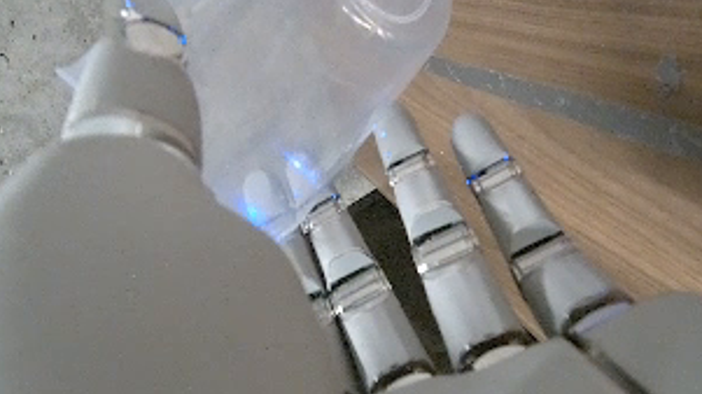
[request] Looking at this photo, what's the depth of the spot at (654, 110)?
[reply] 27.6 centimetres
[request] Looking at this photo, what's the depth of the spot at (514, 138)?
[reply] 41.3 centimetres
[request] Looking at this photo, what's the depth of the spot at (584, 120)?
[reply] 32.9 centimetres
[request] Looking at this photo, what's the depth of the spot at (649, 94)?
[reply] 27.6 centimetres
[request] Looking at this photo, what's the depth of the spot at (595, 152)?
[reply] 33.1 centimetres
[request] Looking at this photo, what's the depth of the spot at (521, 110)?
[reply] 38.9 centimetres
